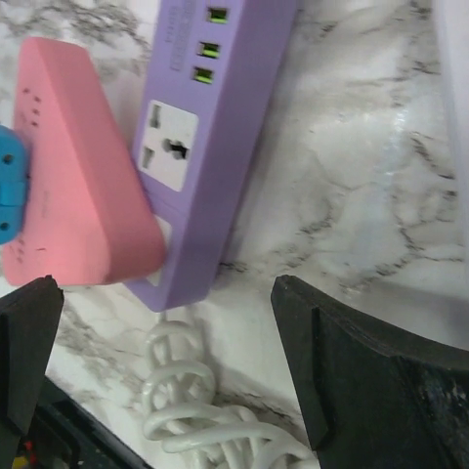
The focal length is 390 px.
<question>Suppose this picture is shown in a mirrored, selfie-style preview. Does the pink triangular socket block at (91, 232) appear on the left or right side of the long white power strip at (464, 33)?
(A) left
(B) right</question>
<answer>(B)</answer>
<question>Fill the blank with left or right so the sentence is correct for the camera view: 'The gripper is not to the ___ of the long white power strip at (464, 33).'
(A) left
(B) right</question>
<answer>(B)</answer>
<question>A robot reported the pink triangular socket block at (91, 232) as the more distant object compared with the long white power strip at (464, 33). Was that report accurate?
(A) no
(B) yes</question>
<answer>(B)</answer>
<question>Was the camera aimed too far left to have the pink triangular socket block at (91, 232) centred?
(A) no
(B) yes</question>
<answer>(A)</answer>
